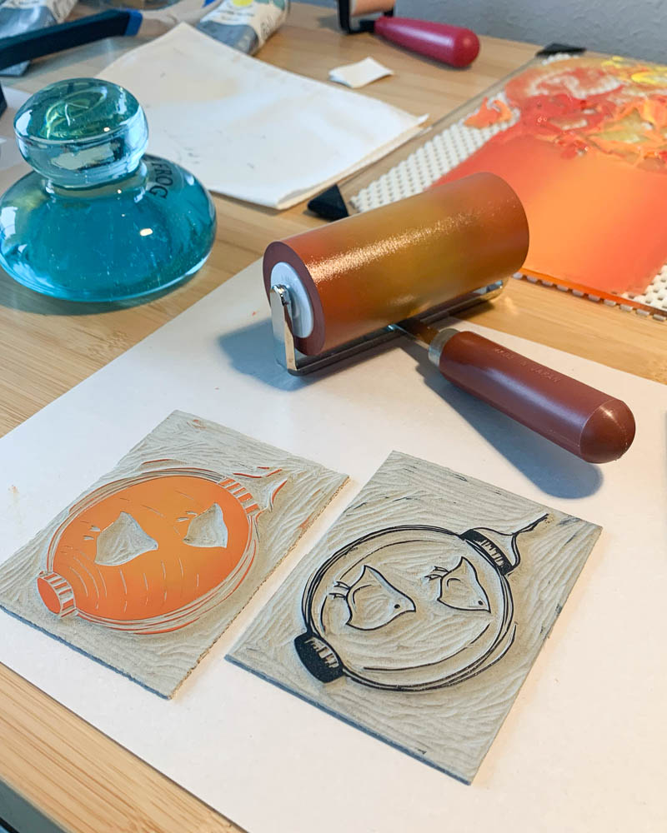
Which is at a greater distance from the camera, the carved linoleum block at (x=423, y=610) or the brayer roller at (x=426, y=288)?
brayer roller

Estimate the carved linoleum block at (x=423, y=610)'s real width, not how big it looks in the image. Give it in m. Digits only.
0.092

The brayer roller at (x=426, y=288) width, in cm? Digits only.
10.9

